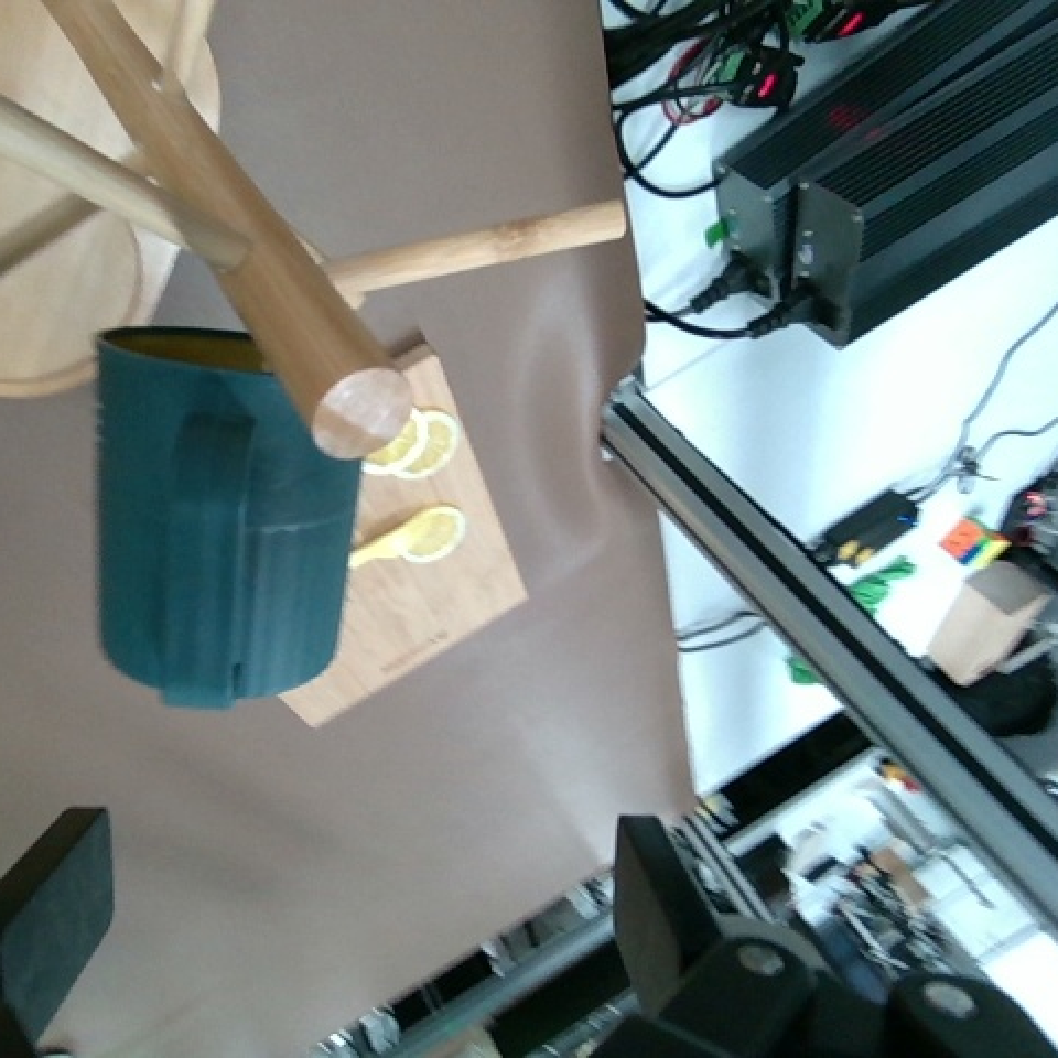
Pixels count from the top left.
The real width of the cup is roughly 7 cm.
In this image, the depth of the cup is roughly 20 cm.
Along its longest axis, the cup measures 10 cm.
